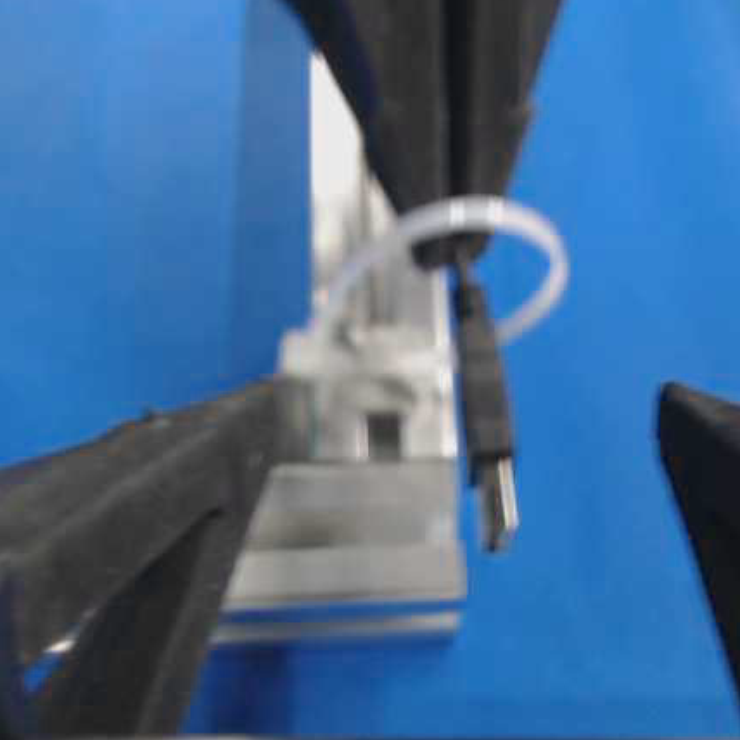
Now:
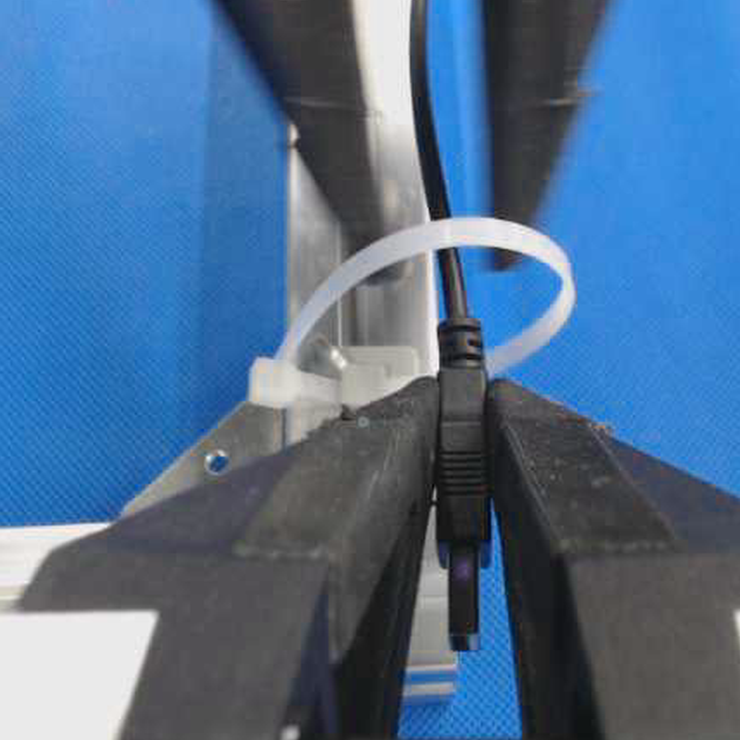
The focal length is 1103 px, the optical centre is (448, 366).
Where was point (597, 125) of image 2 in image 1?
[577, 145]
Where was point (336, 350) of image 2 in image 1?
[357, 327]
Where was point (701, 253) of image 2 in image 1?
[672, 253]
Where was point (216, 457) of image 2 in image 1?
hidden
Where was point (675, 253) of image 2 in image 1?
[649, 253]
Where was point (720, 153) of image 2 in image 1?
[686, 167]
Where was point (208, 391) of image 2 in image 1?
[238, 377]
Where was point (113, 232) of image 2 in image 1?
[148, 242]
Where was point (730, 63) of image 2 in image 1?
[693, 90]
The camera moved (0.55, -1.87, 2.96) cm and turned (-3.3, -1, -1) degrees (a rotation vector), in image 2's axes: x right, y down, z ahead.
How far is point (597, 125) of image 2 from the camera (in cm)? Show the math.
Match in image 1: (577, 145)
Lens distortion: small
With the camera's turn undone = (577, 145) rotated by (3.3, 1, 1) degrees = (603, 80)
Disparity in y = 80 - 125 = -45 px
Pixels from centre = 80 - 366 = -286 px
Depth = (focal length * move down - pixels from centre * move ahead) / disparity = (1103 * (-1.87) - (-286) * 2.96) / (-45) = (-2062.61 - (-846.56)) / (-45) = -1216.05 / (-45) = 27.0 cm
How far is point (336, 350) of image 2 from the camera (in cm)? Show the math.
Match in image 1: (357, 327)
Lens distortion: small
With the camera's turn undone = (357, 327) rotated by (3.3, 1, 1) degrees = (377, 262)
Disparity in y = 262 - 350 = -88 px
Pixels from centre = 262 - 366 = -104 px
Depth = (focal length * move down - pixels from centre * move ahead) / disparity = (1103 * (-1.87) - (-104) * 2.96) / (-88) = (-2062.61 - (-307.84)) / (-88) = -1754.77 / (-88) = 19.9 cm
